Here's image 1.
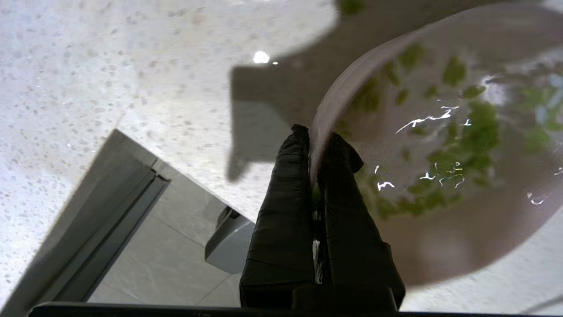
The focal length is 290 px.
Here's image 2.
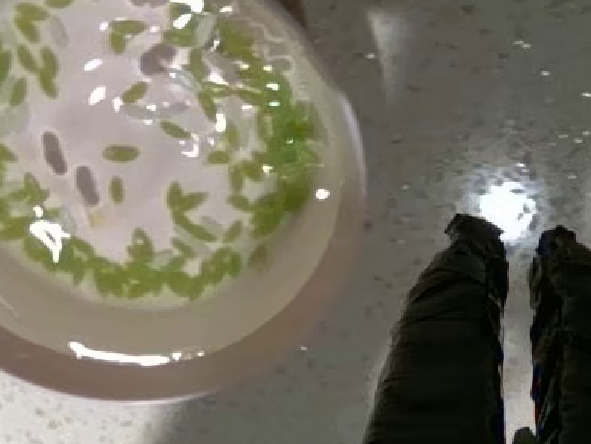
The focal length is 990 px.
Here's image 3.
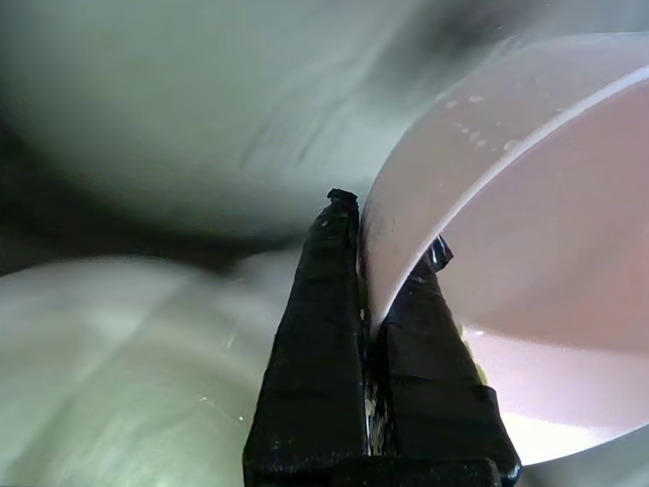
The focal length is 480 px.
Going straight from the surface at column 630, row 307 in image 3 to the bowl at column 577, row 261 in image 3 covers 0.024 m.
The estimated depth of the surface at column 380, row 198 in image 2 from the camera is 0.300 m.
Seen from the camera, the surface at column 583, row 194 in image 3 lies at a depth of 0.153 m.
